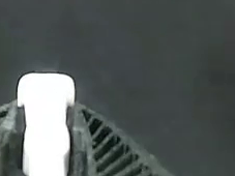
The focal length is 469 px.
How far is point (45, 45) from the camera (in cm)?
23.6
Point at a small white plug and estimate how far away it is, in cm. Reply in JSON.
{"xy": [46, 148], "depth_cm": 11.9}
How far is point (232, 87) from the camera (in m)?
0.224
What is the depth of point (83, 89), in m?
0.233
